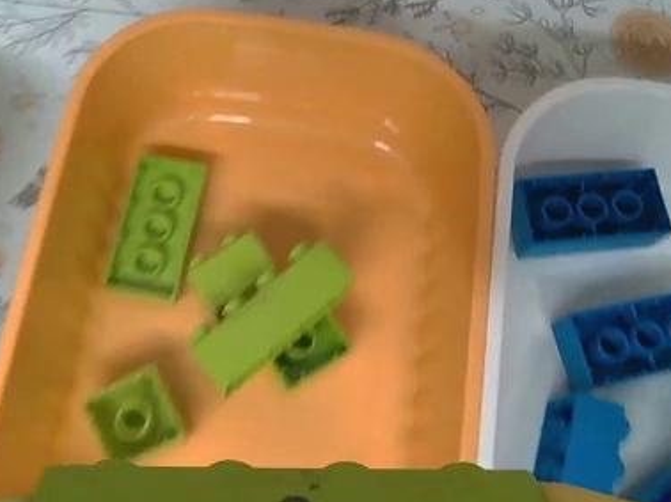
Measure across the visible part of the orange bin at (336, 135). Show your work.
Real size ≈ 16.4 cm
Edge pixels: (26, 253), (487, 285)
Size in pixels = √((487 - 26)² + (285 - 253)²) = 462 px
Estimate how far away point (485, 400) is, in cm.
23.6
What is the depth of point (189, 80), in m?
0.30
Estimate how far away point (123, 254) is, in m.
0.30
